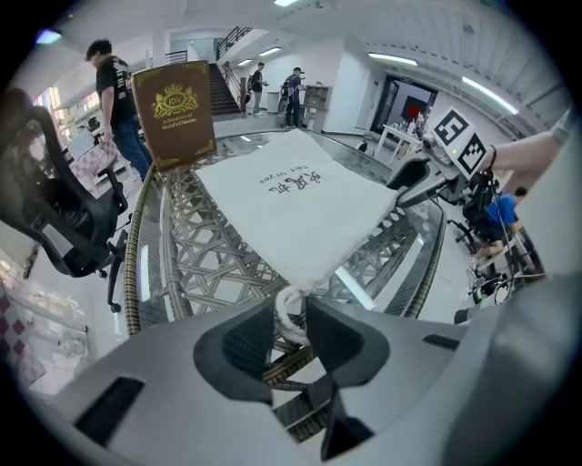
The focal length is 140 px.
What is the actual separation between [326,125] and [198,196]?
4.316 metres

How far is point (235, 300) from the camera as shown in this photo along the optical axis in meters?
0.123

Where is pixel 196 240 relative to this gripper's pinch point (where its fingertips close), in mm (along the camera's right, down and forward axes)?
(-117, -42, 36)

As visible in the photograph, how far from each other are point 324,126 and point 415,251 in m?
4.341

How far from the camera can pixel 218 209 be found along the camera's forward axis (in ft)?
0.584

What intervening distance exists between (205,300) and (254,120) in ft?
13.726

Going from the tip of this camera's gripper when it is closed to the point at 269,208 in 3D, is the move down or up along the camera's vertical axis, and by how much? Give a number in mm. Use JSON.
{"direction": "up", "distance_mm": 82}

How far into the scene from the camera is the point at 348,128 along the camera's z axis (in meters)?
3.612

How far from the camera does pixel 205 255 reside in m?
0.135

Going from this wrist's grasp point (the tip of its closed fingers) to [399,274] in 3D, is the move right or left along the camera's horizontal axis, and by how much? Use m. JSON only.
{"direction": "right", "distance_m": 0.134}

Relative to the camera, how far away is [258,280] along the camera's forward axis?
129 millimetres

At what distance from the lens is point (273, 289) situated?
4.96 inches

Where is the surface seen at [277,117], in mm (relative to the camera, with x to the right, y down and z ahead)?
(-286, -3230, 3220)

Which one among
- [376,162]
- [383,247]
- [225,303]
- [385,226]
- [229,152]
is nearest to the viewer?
[225,303]

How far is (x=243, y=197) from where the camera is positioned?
7.19 inches

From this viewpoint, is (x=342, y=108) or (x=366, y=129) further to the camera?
(x=366, y=129)

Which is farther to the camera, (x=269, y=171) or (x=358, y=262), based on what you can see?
(x=269, y=171)

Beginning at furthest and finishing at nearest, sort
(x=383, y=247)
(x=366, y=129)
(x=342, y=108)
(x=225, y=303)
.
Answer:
(x=366, y=129) → (x=342, y=108) → (x=383, y=247) → (x=225, y=303)

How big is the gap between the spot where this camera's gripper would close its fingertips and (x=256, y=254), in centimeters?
6.2

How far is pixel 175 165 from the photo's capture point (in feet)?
0.828

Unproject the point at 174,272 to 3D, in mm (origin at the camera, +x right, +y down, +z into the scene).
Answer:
(-119, 43, 116)

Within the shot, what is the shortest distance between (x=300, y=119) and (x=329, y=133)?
937mm

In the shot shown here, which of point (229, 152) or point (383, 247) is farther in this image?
point (229, 152)

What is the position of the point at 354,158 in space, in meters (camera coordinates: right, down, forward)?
(0.208, -0.228, 0.375)

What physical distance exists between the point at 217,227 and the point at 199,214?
0.042m

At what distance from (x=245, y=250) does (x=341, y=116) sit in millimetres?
4783

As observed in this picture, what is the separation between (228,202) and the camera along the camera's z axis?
0.180 m
